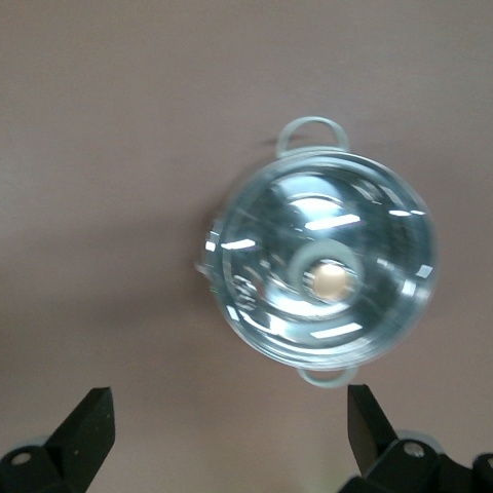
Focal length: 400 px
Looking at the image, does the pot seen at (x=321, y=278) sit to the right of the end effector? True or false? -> True.
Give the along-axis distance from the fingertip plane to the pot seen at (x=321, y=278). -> Approximately 0.224m.
